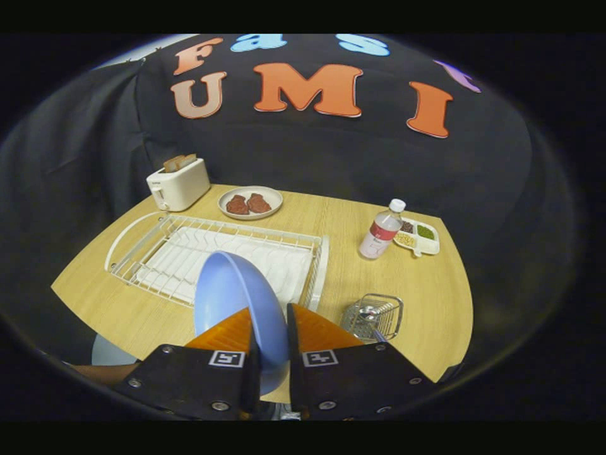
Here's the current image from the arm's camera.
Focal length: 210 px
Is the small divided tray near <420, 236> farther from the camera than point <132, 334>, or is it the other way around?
The small divided tray near <420, 236> is further away.
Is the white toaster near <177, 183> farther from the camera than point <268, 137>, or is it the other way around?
Point <268, 137> is further away.
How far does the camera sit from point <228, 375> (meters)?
I'd estimate 0.055 meters.
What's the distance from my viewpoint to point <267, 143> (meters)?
Looks like 0.656 meters.
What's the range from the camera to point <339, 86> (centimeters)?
Somewhere near 48.7 centimeters.
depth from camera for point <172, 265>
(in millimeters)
Approximately 389 millimeters.
